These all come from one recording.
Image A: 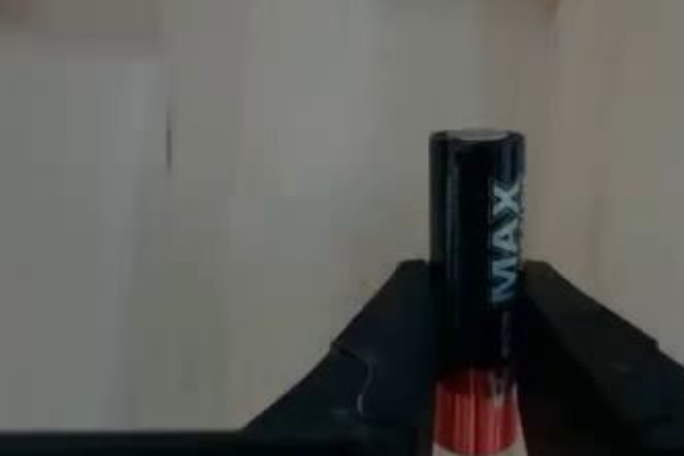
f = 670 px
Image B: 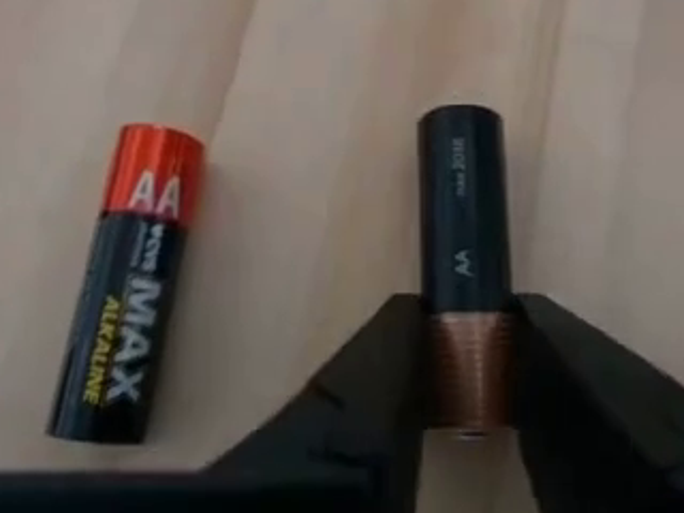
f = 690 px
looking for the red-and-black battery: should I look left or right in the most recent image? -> Left
